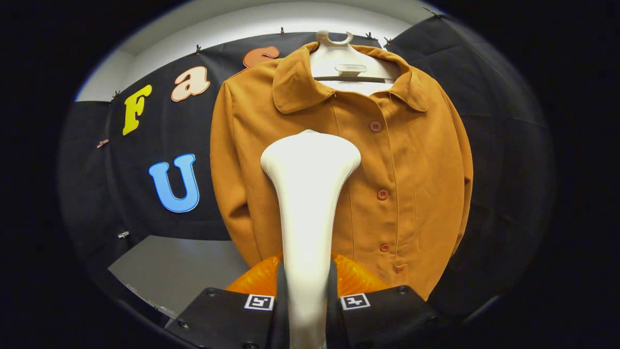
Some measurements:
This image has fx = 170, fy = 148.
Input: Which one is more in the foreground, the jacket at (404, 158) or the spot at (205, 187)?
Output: jacket at (404, 158)
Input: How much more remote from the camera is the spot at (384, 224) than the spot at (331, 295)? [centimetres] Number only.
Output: 15.3
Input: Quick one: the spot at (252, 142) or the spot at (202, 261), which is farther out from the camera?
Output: spot at (202, 261)
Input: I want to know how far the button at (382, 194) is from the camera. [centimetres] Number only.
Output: 22.3
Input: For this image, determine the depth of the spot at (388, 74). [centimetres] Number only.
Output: 22.4
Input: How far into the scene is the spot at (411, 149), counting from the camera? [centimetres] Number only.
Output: 22.3
